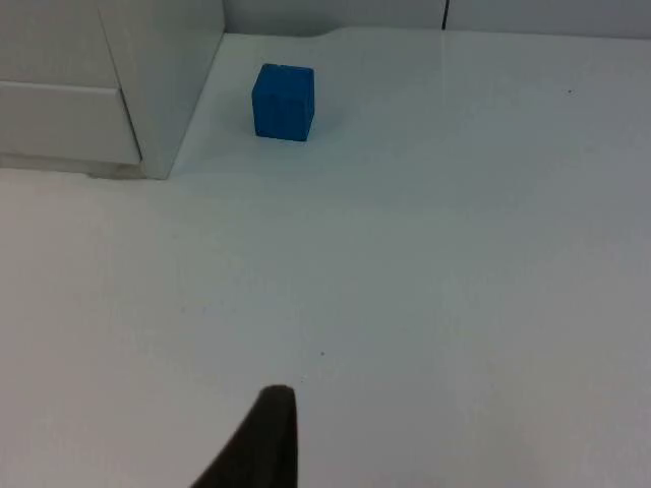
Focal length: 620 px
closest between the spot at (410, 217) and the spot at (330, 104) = spot at (410, 217)
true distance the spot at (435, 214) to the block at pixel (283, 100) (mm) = 174
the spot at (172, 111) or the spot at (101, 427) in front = spot at (101, 427)
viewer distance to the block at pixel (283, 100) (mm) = 570
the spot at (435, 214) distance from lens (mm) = 540
